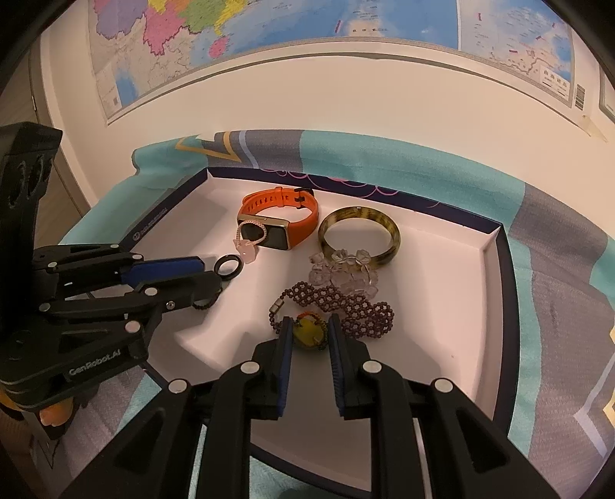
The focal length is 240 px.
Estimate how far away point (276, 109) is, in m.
0.242
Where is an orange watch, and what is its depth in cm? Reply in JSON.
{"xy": [285, 234], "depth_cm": 16.3}
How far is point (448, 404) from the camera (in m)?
0.055
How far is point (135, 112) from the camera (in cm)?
32.2
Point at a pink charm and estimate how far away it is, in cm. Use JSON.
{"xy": [246, 248], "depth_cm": 17.1}
